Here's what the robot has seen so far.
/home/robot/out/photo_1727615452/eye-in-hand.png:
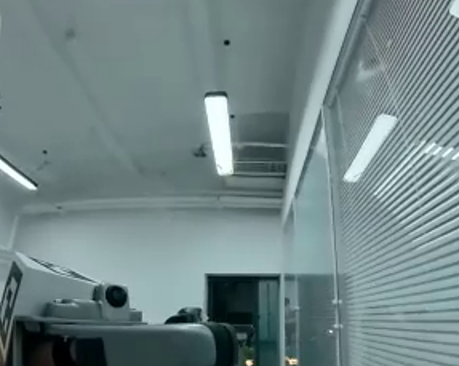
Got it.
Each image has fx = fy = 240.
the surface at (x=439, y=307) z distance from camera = 0.35m
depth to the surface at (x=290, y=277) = 2.85m
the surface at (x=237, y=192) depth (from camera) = 4.33m
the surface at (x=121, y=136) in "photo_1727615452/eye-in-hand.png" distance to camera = 3.97m
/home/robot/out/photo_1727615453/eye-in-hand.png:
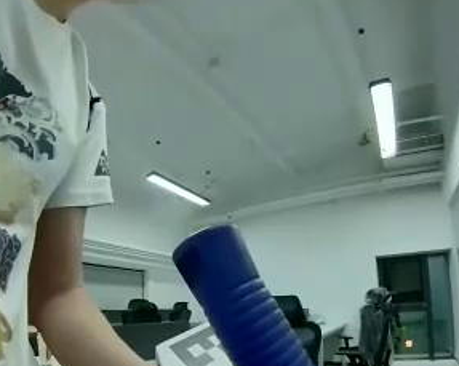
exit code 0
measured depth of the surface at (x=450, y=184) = 2.67m
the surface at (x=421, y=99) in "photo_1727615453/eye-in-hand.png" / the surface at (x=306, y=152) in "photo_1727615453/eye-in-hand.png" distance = 2.07m
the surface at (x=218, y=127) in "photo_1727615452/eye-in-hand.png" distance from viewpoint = 2.65m
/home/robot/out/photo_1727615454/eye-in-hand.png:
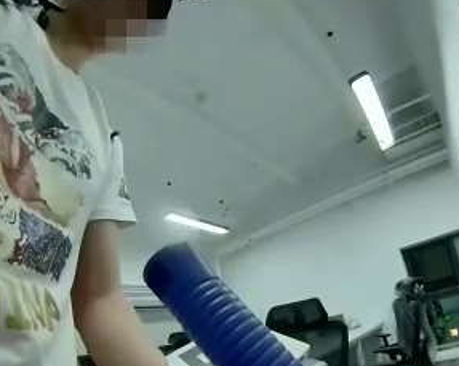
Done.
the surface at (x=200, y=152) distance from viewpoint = 3.96m
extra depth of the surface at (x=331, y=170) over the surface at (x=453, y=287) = 2.00m
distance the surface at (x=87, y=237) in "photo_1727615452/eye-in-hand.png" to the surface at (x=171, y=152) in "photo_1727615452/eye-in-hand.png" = 2.23m
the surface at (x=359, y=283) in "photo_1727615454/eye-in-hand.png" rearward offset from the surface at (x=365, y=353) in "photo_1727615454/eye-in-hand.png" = 1.12m
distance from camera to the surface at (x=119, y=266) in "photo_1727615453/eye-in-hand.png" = 4.71m
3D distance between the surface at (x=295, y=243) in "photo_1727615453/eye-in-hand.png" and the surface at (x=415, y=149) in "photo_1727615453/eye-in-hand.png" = 2.72m
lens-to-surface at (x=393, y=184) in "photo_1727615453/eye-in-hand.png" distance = 3.53m
